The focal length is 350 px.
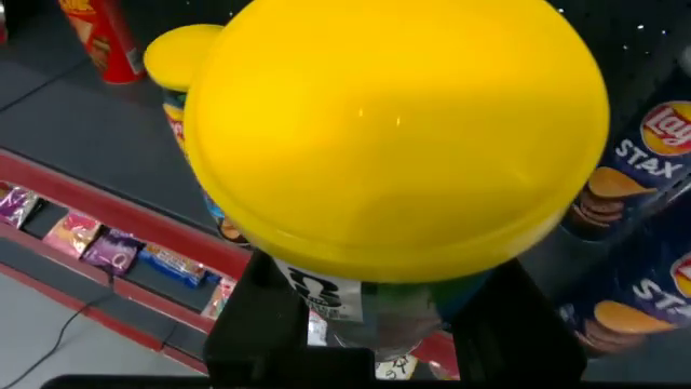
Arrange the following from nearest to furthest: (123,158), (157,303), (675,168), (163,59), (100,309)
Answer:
(163,59), (675,168), (123,158), (157,303), (100,309)

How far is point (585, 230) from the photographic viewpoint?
361 millimetres

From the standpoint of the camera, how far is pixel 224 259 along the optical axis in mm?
369

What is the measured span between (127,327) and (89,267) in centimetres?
40.8

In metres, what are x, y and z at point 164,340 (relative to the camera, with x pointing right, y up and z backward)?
(-0.519, -0.412, -1.047)

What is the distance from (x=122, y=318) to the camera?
42.58 inches

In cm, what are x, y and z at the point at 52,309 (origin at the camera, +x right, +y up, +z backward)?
(-94.7, -35.7, -117.5)

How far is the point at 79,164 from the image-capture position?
0.425 metres

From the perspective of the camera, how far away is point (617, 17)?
32.0 centimetres

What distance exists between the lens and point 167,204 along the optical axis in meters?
0.387

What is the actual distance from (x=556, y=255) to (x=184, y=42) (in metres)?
0.377

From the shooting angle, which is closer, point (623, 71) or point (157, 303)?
point (623, 71)

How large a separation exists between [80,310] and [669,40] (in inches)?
56.97

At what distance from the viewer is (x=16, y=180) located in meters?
0.422

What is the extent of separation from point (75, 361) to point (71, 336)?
0.255 ft

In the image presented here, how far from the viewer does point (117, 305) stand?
110.0cm

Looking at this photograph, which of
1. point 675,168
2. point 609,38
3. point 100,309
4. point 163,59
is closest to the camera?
point 163,59

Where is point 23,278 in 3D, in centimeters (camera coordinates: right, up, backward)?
(-104.9, -25.6, -118.5)

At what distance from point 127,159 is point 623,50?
0.540 metres

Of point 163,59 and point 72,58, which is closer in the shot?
point 163,59

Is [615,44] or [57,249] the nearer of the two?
[615,44]

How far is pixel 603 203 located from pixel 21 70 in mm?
795

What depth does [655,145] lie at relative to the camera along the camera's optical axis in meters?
0.277
